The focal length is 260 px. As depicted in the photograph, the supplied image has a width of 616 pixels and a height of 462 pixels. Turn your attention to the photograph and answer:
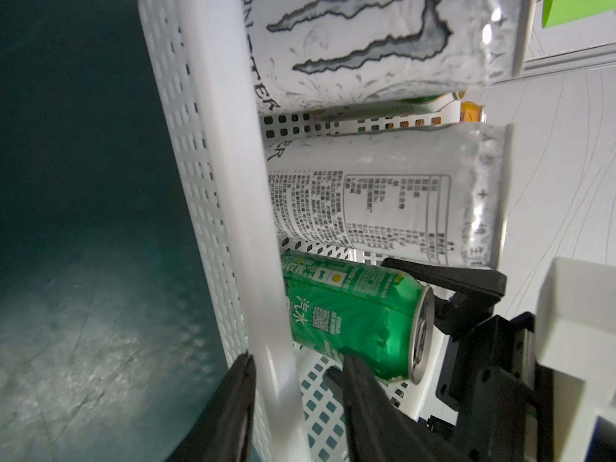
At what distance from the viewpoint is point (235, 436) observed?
0.232 feet

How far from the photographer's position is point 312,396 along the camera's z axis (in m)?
0.230

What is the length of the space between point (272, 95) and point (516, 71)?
9.2cm

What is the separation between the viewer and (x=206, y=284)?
0.168m

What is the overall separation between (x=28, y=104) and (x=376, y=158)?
0.138 meters

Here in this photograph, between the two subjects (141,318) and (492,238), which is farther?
(141,318)

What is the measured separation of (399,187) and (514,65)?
0.154 ft

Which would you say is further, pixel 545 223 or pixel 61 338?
pixel 545 223

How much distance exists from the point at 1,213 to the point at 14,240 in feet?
0.033

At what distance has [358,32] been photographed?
0.279 feet

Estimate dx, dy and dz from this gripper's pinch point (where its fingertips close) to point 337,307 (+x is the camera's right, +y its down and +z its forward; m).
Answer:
(0.020, -0.005, 0.061)

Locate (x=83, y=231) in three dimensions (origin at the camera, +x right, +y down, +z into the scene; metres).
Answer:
(-0.102, 0.000, 0.114)

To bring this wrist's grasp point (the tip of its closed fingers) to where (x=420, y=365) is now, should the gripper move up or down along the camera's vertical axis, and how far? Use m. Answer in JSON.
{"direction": "down", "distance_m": 0.026}

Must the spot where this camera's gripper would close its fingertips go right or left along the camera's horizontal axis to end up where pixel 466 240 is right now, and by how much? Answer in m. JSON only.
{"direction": "right", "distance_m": 0.057}

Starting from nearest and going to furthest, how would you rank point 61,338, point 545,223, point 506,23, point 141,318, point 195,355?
point 506,23 < point 61,338 < point 141,318 < point 195,355 < point 545,223

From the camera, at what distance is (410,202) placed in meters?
0.096

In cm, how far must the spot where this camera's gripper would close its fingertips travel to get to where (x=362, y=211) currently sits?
6.2

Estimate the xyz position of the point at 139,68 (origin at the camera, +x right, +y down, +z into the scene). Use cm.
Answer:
(-8.3, -7.5, 12.3)

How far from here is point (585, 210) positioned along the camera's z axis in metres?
0.609

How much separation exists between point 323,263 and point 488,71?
130 millimetres

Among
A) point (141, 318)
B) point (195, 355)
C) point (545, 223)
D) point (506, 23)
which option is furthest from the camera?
point (545, 223)

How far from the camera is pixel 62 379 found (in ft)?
0.380

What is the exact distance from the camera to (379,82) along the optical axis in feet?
0.313

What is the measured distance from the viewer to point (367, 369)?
0.085 meters

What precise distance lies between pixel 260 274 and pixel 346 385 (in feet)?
0.172

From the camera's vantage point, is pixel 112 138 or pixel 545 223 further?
pixel 545 223

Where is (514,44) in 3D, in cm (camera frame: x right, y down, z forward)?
(5.8, -4.9, 7.3)
